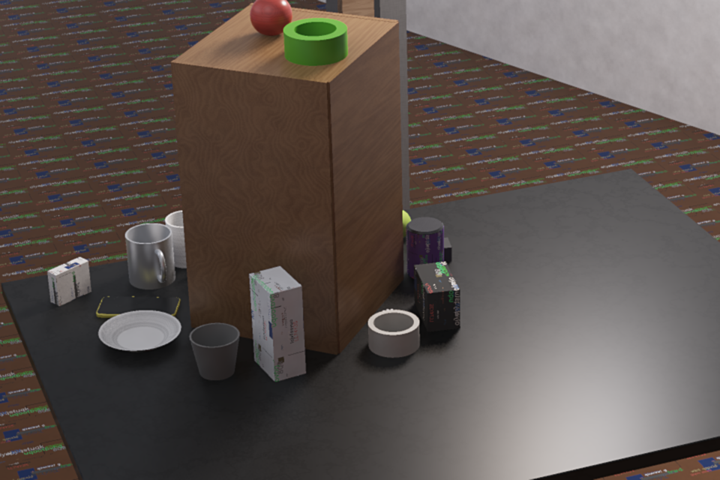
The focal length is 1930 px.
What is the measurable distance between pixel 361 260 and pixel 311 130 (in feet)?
1.080

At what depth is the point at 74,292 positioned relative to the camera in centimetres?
378.3

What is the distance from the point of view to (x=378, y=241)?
12.018ft

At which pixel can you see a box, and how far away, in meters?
[277,323], 3.434 meters

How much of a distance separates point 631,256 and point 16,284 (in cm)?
123.4

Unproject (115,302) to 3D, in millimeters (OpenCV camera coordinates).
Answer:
(-477, 122, 3755)

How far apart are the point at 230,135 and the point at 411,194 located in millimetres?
2393

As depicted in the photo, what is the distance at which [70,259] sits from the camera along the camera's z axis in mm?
5489

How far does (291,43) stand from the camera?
3399 millimetres

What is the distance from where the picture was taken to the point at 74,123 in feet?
20.934

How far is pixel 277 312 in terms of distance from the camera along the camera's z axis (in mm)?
3423

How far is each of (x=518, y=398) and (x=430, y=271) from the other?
1.232 feet

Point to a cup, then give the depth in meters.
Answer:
[215,349], 3.451 meters

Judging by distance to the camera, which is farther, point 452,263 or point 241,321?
point 452,263

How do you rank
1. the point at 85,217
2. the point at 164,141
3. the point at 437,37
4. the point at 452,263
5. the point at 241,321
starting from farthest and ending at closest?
the point at 437,37 > the point at 164,141 > the point at 85,217 > the point at 452,263 > the point at 241,321

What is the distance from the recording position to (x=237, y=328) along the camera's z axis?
3631 millimetres

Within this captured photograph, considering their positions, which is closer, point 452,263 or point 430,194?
point 452,263

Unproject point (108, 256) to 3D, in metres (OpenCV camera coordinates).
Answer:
(-0.717, 0.046, 5.499)

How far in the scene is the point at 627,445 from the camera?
326.2 cm
